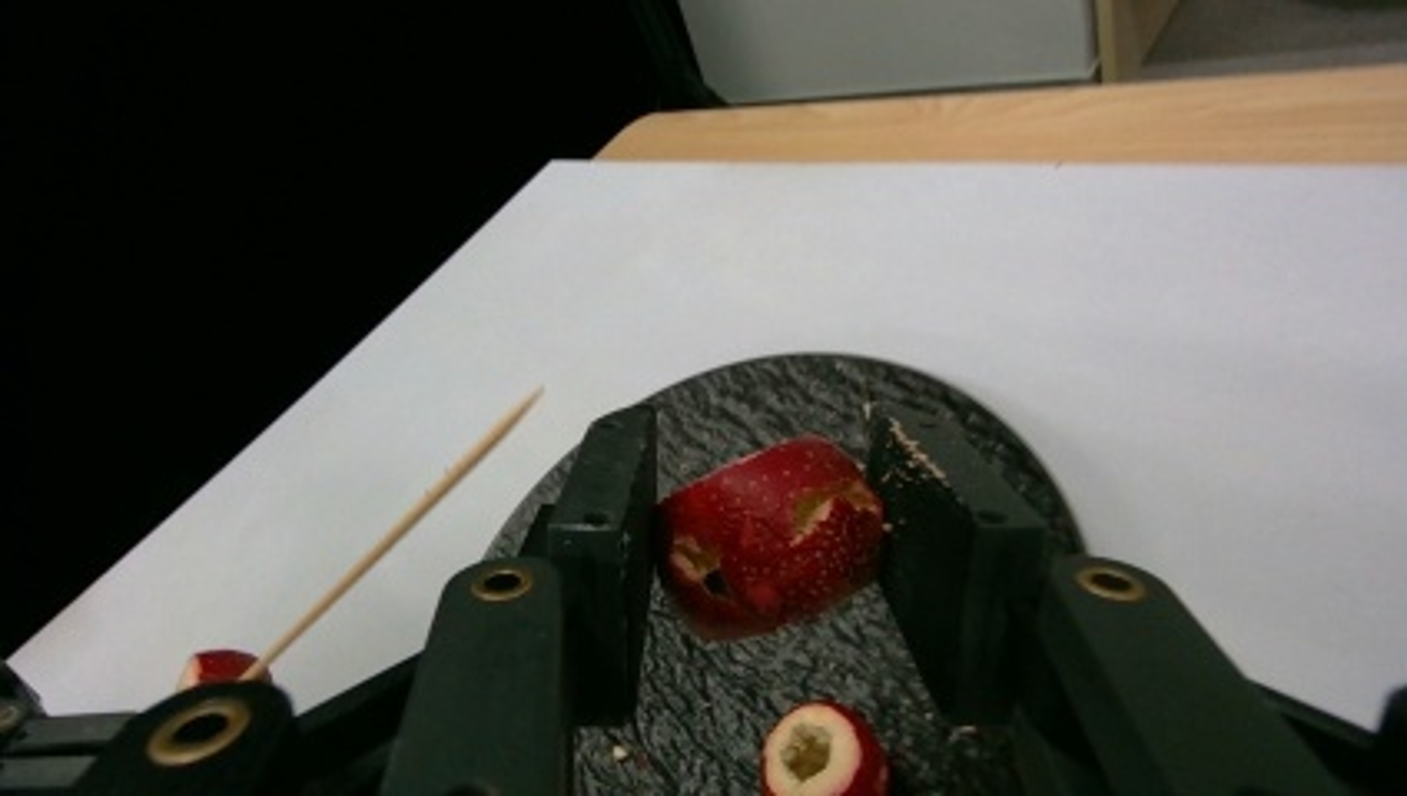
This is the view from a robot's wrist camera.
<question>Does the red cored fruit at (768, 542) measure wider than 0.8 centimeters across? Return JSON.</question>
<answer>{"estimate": true}</answer>
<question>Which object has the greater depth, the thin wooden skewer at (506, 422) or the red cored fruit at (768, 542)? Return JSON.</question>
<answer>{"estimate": "thin wooden skewer"}</answer>
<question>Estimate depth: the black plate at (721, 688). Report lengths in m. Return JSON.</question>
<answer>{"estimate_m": 0.217}</answer>
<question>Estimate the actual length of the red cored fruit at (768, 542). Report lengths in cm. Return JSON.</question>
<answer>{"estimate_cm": 2.9}</answer>
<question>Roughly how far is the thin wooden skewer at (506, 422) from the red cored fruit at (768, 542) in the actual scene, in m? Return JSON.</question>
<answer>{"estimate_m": 0.309}</answer>
